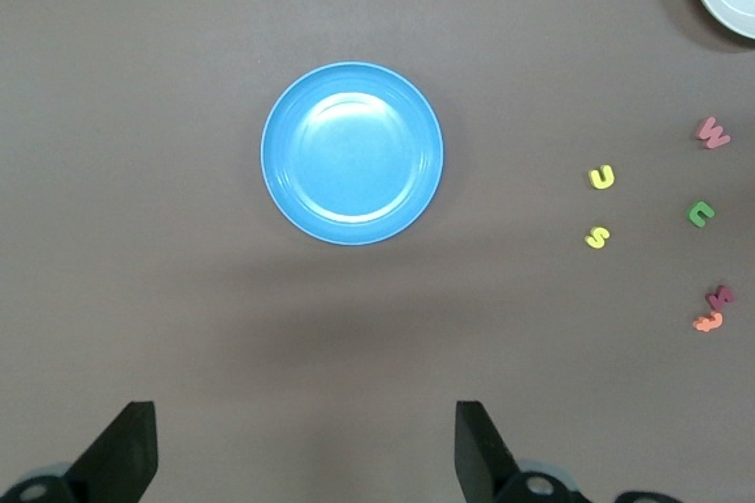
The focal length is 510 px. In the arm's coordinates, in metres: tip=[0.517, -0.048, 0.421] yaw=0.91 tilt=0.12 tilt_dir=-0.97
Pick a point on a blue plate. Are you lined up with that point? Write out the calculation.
Blue plate: at (351, 155)
Spot straight below the gripper: (344, 201)
Offset right in the image ≈ 0.009 m
Offset up in the image ≈ 0.052 m
Image right, in the arm's axes = (cos(yaw), sin(yaw)) = (cos(0.91), sin(0.91)) = (0.614, 0.790)
Image up, in the arm's axes = (-sin(yaw), cos(yaw)) = (-0.790, 0.614)
Move = offset right × image right + offset up × image up = 0.009 × (0.614, 0.790) + 0.052 × (-0.790, 0.614) = (-0.036, 0.039) m
Target = tip + move = (0.517, -0.048) + (-0.036, 0.039) = (0.481, -0.009) m
Length of the move = √((-0.036)² + 0.039²) = 0.053 m
Lined up (within 0.02 m)? 0.053 ≥ 0.02, so no
